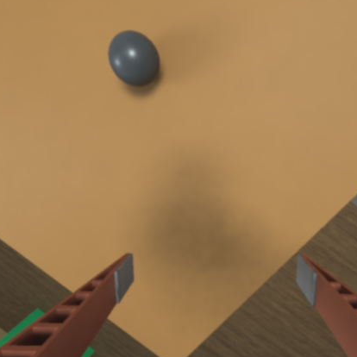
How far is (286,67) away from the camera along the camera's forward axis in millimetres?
214

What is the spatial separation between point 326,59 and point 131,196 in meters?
0.312

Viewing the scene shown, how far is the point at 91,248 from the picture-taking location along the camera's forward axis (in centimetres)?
39.4

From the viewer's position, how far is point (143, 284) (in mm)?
373

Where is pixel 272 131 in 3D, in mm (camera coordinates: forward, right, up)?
(235, 119, 58)

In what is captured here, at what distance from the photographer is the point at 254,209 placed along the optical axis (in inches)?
10.49

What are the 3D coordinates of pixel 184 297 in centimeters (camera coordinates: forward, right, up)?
(34.9, 1.5, -20.8)

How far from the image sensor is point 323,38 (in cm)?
19.5

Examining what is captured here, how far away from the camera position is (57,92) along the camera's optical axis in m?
0.334

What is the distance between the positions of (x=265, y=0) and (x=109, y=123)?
246mm

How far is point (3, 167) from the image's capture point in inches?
16.38

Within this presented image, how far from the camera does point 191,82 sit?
0.844 feet

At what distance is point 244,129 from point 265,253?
18.0 centimetres

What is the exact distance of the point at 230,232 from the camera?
0.288m

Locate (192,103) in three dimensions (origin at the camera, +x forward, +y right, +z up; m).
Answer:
(0.263, 0.022, 0.097)

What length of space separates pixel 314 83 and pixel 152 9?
0.211m
